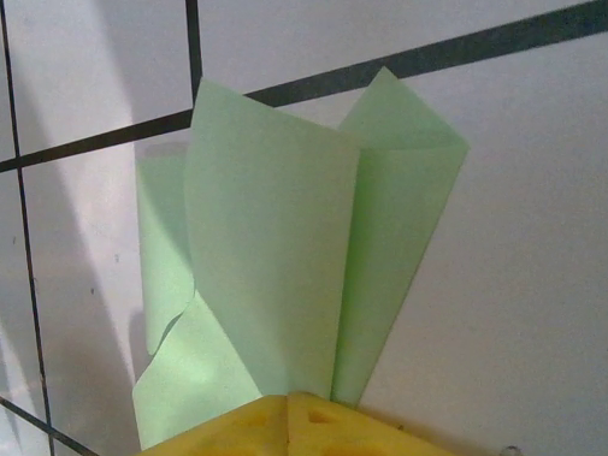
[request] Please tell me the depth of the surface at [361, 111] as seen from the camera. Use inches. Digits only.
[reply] 3.1
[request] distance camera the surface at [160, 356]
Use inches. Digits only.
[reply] 4.7
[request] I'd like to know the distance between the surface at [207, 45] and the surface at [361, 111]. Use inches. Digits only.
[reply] 1.6
